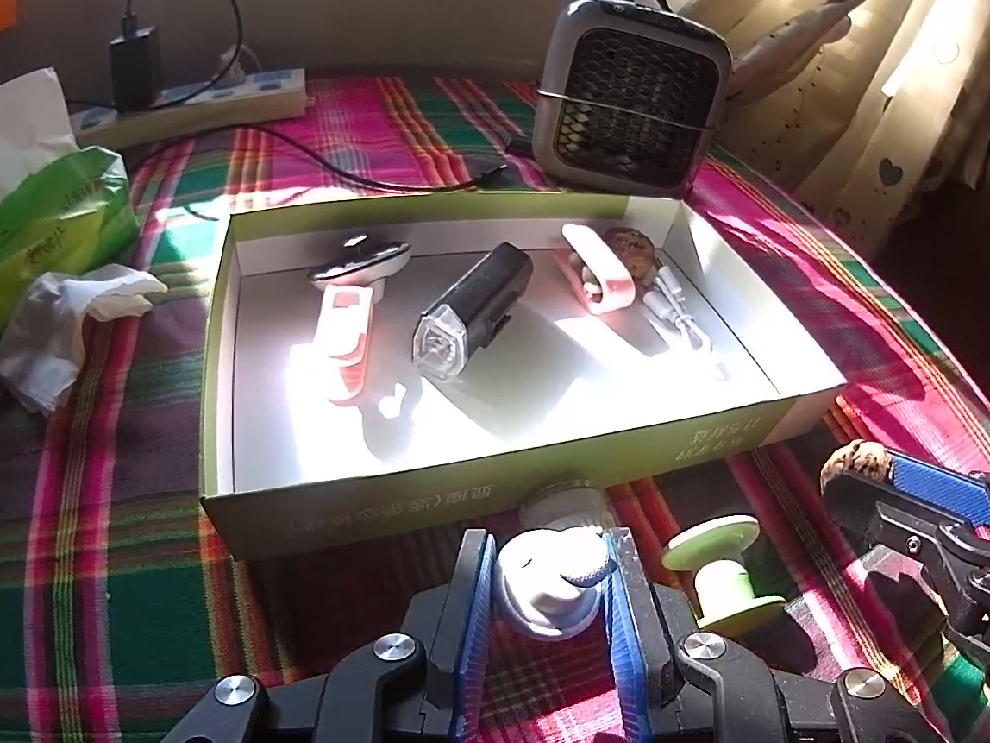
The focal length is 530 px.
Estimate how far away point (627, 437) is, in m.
0.16
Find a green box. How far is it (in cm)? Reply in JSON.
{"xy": [374, 509], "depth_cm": 13.9}
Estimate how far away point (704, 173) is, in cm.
43.5
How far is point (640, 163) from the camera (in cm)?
32.2
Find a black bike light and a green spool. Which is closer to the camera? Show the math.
Black bike light: pixel (473, 311), depth ~ 19.4 cm
Green spool: pixel (723, 574), depth ~ 14.8 cm
Compare the depths: 14.8 < 19.4
Answer: green spool
